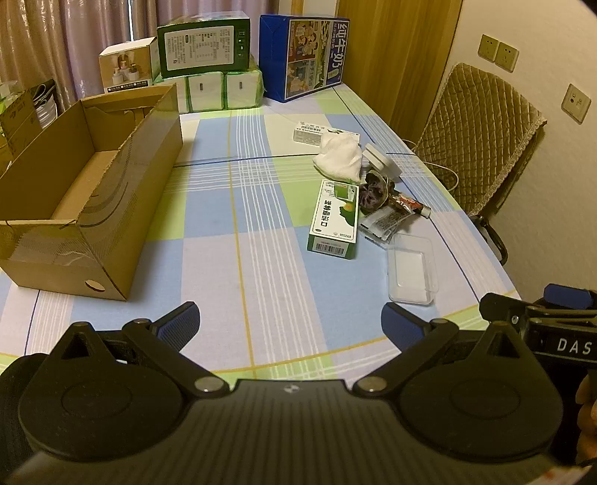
Q1. Quick one: depth of the open cardboard box located at (93, 194)?
[1] 106 millimeters
[2] 746 millimeters
[3] 204 millimeters
[4] 390 millimeters
A1. 3

Q2. Depth estimate for the white round container located at (380, 159), please.
[1] 796 millimeters
[2] 431 millimeters
[3] 1470 millimeters
[4] 2715 millimeters
A2. 2

Q3. quick check: the green medicine box located at (333, 218) or the surface at (134, 23) closer to cam?
[1] the green medicine box located at (333, 218)
[2] the surface at (134, 23)
A3. 1

Q4. From where this photo was taken, how far away is the dark pouch located at (372, 192)?
[1] 544 millimeters
[2] 375 millimeters
A4. 2

Q5. For the log: distance between the white cloth located at (339, 155) and the green medicine box located at (333, 218)?
[1] 275 millimeters
[2] 83 millimeters
[3] 46 millimeters
[4] 151 millimeters
A5. 4

Q6. Between the white cloth located at (339, 155) and the blue milk carton located at (309, 56), which is nearer the lens?
[1] the white cloth
[2] the blue milk carton
A6. 1

Q7. I want to know how far the padded chair located at (480, 138) is from the camera.
[1] 416 millimeters
[2] 729 millimeters
A7. 2

Q8. Which has the larger depth value, the surface at (167, 102) or the small white box located at (307, 133)?
[1] the small white box located at (307, 133)
[2] the surface at (167, 102)
A8. 1

